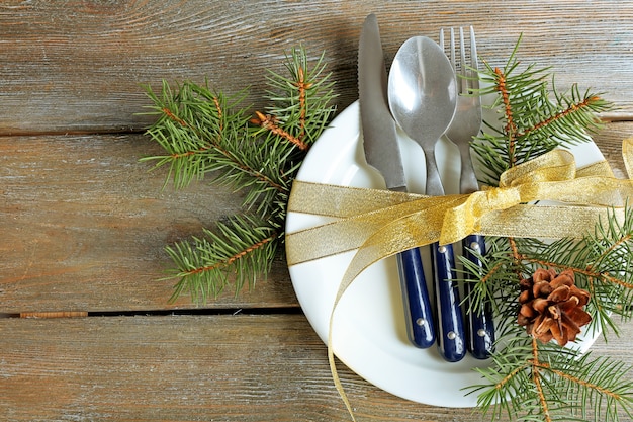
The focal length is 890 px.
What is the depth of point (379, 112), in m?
0.572
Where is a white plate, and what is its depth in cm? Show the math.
Location: (380, 281)
Edges: (350, 108), (404, 397)
Size in pixels = sqrt((404 - 350)^2 + (397 - 108)^2) = 294 px
Actual size ≈ 18.7 cm
Distance from the camera = focal length * actual size / size in pixels = 890 * 18.7 / 294 = 56.6 cm
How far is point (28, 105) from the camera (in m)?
0.619
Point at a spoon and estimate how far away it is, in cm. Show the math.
Location: (425, 128)
Edges: (416, 36), (455, 361)
Size in pixels = sqrt((455 - 416)^2 + (361 - 36)^2) = 327 px
Actual size ≈ 20.8 cm
Distance from the camera = focal length * actual size / size in pixels = 890 * 20.8 / 327 = 56.6 cm
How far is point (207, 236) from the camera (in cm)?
59.8
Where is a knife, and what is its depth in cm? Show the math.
Location: (391, 172)
Edges: (367, 17), (425, 345)
Size in pixels = sqrt((425 - 367)^2 + (345 - 17)^2) = 333 px
Actual size ≈ 21.3 cm
Distance from the camera = focal length * actual size / size in pixels = 890 * 21.3 / 333 = 56.9 cm
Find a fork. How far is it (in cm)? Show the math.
Location: (470, 181)
Edges: (461, 29), (479, 357)
Size in pixels = sqrt((479 - 461)^2 + (357 - 29)^2) = 328 px
Actual size ≈ 20.7 cm
Distance from the camera = focal length * actual size / size in pixels = 890 * 20.7 / 328 = 56.2 cm
